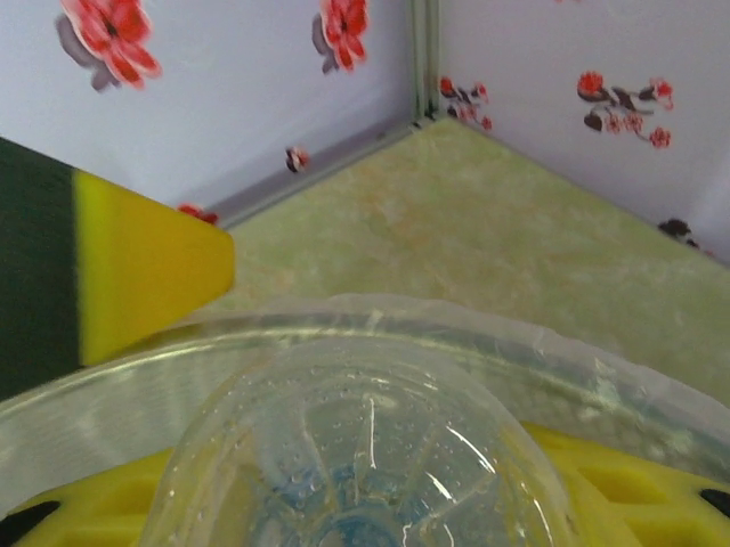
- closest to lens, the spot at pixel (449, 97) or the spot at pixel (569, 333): The spot at pixel (569, 333)
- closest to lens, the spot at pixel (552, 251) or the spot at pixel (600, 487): The spot at pixel (600, 487)
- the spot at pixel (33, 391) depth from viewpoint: 7.7cm
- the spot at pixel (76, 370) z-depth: 7.9cm
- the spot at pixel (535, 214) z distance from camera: 50.4cm
